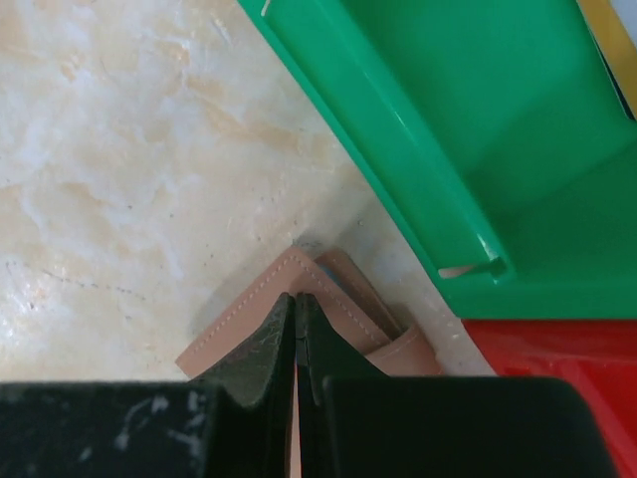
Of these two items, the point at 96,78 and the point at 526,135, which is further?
the point at 96,78

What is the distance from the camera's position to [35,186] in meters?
0.18

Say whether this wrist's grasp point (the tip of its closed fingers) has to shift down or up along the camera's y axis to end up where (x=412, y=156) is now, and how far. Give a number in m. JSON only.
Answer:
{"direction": "up", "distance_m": 0.043}

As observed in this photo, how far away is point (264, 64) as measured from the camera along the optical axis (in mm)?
153

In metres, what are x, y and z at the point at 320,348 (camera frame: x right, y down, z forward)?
(0.001, 0.024, 0.094)

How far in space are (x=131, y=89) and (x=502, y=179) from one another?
13.9 centimetres

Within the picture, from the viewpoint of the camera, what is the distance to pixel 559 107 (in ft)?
0.46

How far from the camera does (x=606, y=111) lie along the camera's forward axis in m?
0.14

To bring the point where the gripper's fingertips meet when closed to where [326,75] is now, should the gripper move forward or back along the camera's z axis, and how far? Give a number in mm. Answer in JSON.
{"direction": "back", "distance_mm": 34}

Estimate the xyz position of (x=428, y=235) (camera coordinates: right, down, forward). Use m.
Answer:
(0.031, -0.001, 0.122)

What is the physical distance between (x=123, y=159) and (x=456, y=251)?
13.0 cm

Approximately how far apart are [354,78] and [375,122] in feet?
0.04

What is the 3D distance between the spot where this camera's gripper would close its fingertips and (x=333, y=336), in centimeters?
4.8

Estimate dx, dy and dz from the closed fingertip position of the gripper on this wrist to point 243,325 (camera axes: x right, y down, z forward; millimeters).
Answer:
(-22, 11, 13)

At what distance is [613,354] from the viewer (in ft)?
0.30

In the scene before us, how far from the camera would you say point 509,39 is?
0.14m

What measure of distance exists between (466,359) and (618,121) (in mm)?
96

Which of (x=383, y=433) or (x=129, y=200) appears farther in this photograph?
(x=129, y=200)

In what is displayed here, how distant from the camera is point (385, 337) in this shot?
15.7cm

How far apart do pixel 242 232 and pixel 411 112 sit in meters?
0.09

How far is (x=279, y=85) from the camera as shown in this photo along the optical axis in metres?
0.15

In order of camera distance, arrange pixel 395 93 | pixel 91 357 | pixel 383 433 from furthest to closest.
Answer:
1. pixel 91 357
2. pixel 395 93
3. pixel 383 433

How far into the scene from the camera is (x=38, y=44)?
164mm

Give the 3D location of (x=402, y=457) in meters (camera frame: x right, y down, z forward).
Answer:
(0.006, 0.016, 0.031)

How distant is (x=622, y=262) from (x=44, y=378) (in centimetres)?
23.1

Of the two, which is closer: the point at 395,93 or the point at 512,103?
the point at 395,93

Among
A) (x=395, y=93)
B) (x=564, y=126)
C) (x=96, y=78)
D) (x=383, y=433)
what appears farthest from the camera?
(x=96, y=78)
